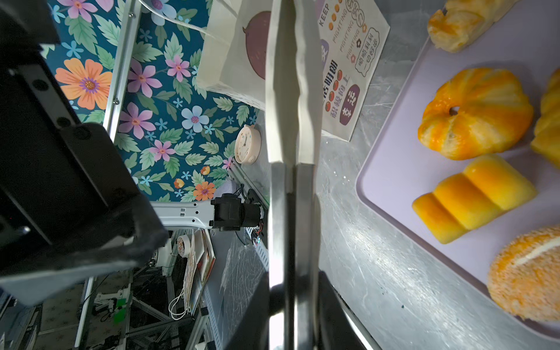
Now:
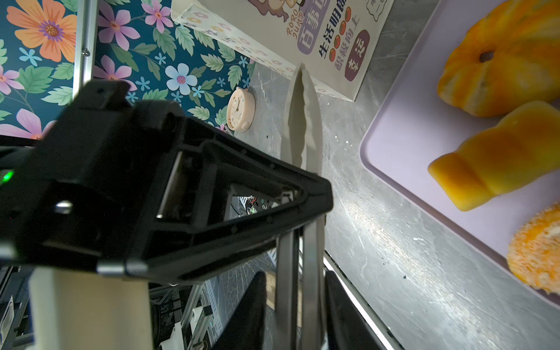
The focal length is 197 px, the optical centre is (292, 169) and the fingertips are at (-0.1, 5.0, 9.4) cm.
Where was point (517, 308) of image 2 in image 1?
[504, 335]
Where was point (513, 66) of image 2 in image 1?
[472, 123]
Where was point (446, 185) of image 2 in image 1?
[426, 221]
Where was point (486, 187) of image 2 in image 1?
[458, 223]
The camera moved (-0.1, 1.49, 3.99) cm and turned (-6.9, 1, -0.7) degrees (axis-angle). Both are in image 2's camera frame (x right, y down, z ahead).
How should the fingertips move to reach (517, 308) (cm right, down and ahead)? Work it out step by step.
Match in image 1: (504, 335)
Lens distortion: small
Corrected for the turn = (504, 335) rotated by (6.9, -1, 0.7) degrees = (477, 298)
Parallax in x = 477 - 517 = -40 px
Pixels from centre = 477 - 292 = 185 px
Depth = (focal length · move right - pixels from centre · move ahead) / parallax = (197 · (-0.1) - 185 · 3.99) / (-40) = (-19.7 - 738.15) / (-40) = -757.85 / (-40) = 18.9 cm
Right of the camera ≈ 21.7 cm
Down from the camera ≈ 12.7 cm
From the fingertips = (right, down, depth) - fingertips = (21.7, 12.7, 18.9) - (-0.1, 5.0, 9.4) = (21.8, 7.7, 9.5) cm
Is that point where the fingertips would close? no
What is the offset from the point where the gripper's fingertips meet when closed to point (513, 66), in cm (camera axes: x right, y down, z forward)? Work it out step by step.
Match in image 1: (472, 123)
Lens distortion: small
Corrected for the turn = (472, 123) rotated by (6.9, -1, 0.7) degrees = (473, 100)
Parallax in x = 473 - 513 = -40 px
Pixels from centre = 473 - 292 = 181 px
Depth = (focal length · move right - pixels from centre · move ahead) / parallax = (197 · (-0.1) - 181 · 3.99) / (-40) = (-19.7 - 722.19) / (-40) = -741.89 / (-40) = 18.5 cm
Right of the camera ≈ 20.9 cm
Down from the camera ≈ -9.2 cm
From the fingertips = (right, down, depth) - fingertips = (20.9, -9.2, 18.5) - (-0.1, 5.0, 9.4) = (21.0, -14.2, 9.1) cm
Is that point where the fingertips would close? no
